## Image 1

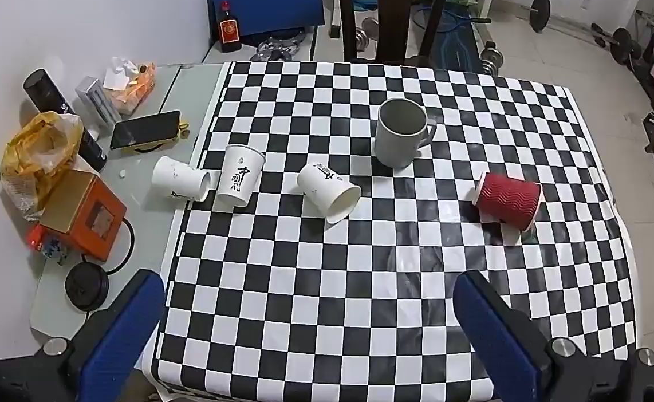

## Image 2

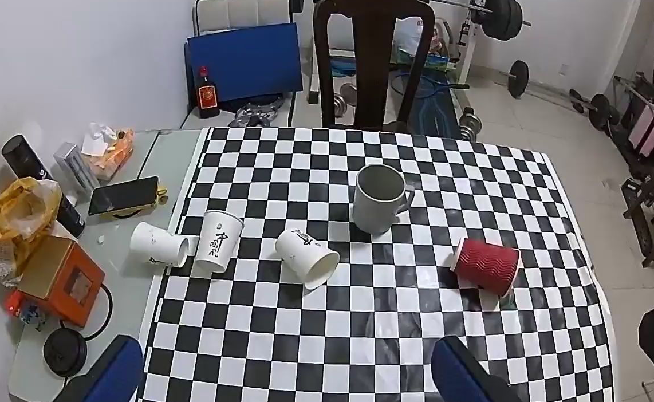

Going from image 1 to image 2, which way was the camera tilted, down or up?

Up.

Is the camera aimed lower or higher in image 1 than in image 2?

Lower.

